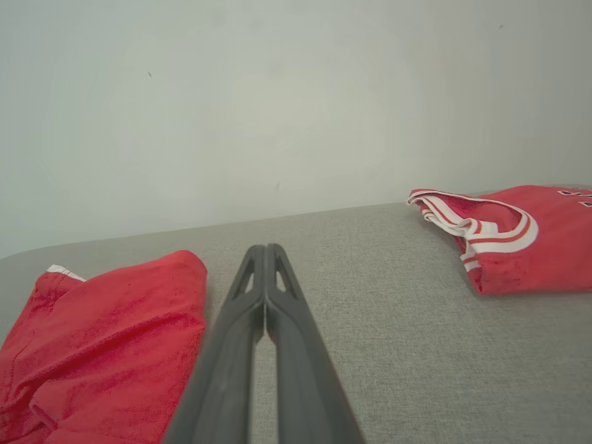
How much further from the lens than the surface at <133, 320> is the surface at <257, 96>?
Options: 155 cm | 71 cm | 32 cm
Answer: 32 cm
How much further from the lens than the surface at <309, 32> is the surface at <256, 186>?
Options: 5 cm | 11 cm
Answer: 11 cm
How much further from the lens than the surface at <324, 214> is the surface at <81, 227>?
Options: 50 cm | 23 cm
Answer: 23 cm
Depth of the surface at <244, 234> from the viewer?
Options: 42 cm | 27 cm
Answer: 42 cm
